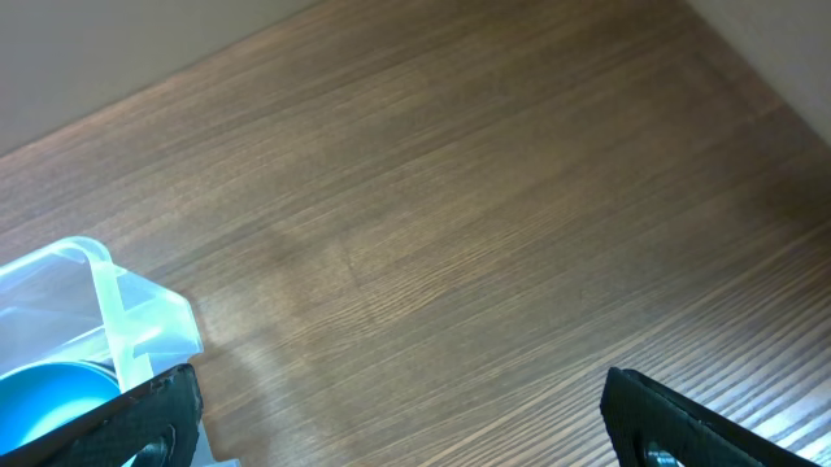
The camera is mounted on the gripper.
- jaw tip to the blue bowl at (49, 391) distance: 40.7 cm.
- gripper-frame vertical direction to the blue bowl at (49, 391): Down.
